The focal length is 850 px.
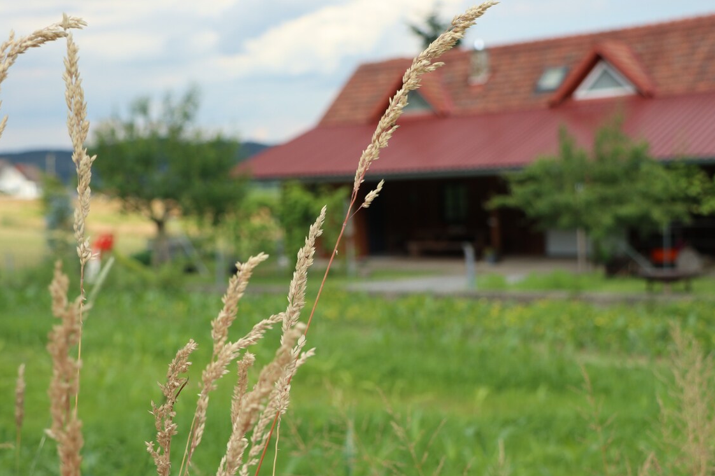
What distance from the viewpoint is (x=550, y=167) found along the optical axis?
59.0 ft

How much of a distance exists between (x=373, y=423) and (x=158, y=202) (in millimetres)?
17198

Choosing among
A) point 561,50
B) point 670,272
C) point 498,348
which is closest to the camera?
point 498,348

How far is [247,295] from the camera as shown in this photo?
1407 cm

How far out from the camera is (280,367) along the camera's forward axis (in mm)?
928

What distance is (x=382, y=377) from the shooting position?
7826 mm

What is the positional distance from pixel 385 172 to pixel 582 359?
13.3m

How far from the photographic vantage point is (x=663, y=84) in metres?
22.5

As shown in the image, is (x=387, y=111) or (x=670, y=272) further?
(x=670, y=272)

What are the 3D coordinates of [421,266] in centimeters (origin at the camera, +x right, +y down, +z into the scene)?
(164, 74, 2188)

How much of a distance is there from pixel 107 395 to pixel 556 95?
1864cm

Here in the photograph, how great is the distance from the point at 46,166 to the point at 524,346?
20773 mm

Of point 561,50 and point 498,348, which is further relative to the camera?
point 561,50

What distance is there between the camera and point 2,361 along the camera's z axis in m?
8.43

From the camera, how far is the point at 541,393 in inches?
276

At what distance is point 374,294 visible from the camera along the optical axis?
47.4ft

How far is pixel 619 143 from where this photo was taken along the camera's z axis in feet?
58.1

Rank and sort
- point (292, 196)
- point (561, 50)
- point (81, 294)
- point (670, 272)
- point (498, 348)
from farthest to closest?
point (561, 50), point (292, 196), point (670, 272), point (498, 348), point (81, 294)

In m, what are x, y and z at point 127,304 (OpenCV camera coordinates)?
(-3.42, 0.99, 12.65)

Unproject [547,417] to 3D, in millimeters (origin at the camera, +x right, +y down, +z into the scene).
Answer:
(1364, 1295, 6147)

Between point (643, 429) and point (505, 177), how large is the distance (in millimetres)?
15608

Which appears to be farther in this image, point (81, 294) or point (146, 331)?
point (146, 331)

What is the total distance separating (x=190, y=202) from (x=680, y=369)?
18.9 metres
